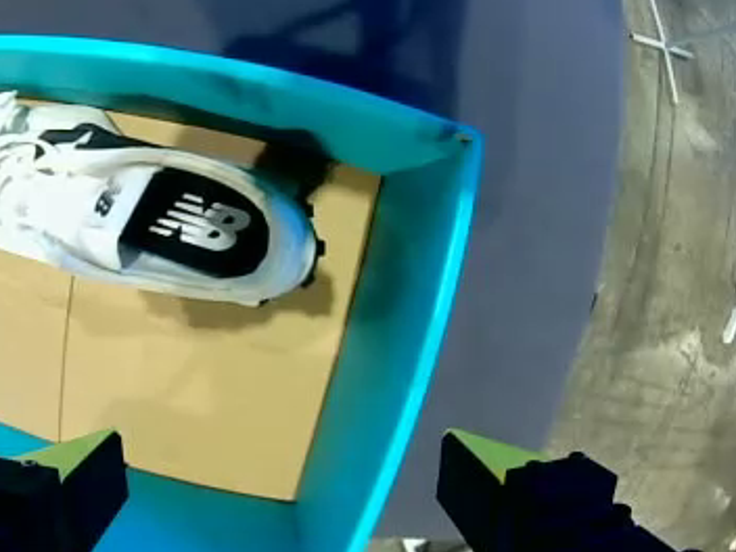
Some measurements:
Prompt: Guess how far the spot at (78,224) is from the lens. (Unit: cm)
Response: I'd say 18.0 centimetres.

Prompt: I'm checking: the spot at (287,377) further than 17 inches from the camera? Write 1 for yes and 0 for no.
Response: 0

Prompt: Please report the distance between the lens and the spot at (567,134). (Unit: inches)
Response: Somewhere near 14.3 inches.

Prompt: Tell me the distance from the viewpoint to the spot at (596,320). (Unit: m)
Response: I'd say 1.398 metres.

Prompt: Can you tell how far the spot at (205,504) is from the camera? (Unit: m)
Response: It's roughly 0.302 metres from the lens.

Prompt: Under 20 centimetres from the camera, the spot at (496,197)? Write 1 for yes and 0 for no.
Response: 0

